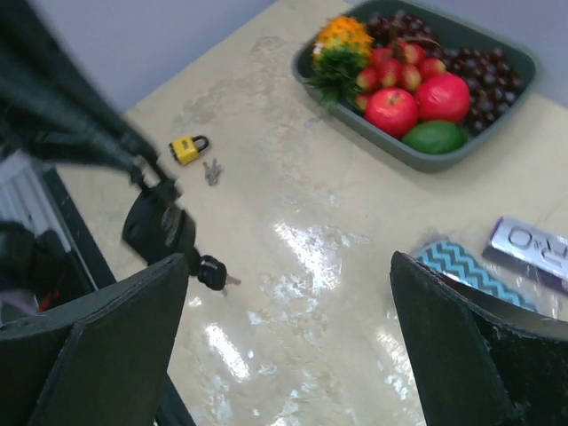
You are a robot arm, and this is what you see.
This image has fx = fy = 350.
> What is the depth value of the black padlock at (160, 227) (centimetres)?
roughly 25.5cm
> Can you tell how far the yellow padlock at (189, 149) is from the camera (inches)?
roughly 24.6in
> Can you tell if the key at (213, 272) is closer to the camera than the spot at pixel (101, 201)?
yep
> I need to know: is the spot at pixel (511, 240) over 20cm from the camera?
yep
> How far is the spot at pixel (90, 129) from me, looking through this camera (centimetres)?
roughly 20.6cm
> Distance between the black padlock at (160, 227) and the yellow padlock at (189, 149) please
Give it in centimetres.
roughly 40.0cm
